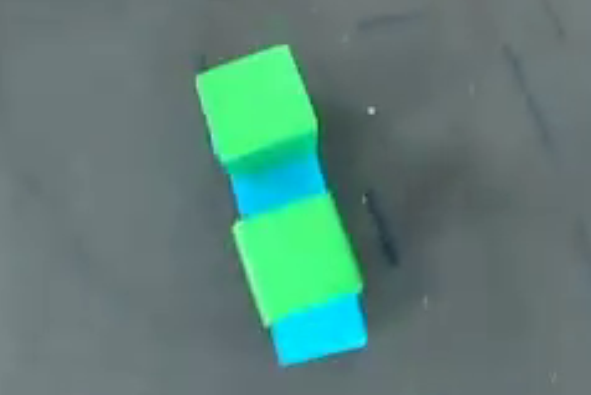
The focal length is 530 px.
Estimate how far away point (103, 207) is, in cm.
19.6
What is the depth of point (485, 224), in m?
0.21
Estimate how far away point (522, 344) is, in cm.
21.0
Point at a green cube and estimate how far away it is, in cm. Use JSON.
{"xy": [294, 249], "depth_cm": 14.3}
